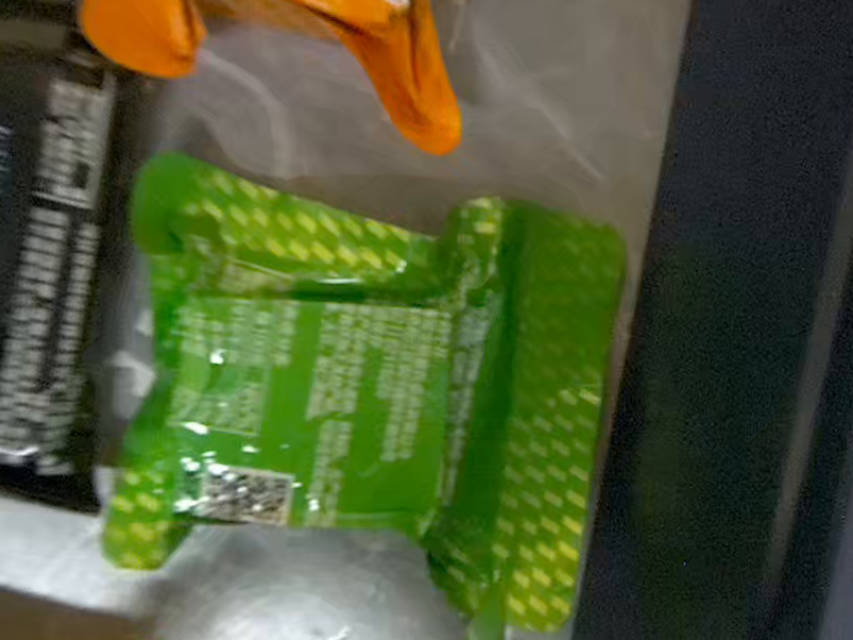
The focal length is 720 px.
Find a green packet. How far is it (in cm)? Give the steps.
Location: (379, 365)
Edge pixels: (155, 358), (599, 426)
Apparent size = √((599 − 155)² + (426 − 358)²) = 449 px
True size ≈ 7.4 cm
Depth = focal length × true size ÷ apparent size = 720 × 7.4 ÷ 449 = 11.9 cm
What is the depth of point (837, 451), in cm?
8.2
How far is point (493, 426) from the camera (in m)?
0.122
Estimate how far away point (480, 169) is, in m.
0.128
